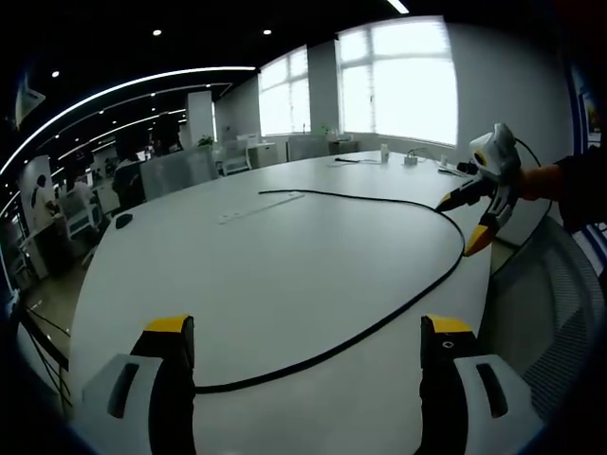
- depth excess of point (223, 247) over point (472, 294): 0.17 m
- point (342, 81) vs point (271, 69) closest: Point (342, 81)
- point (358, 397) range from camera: 0.14 m
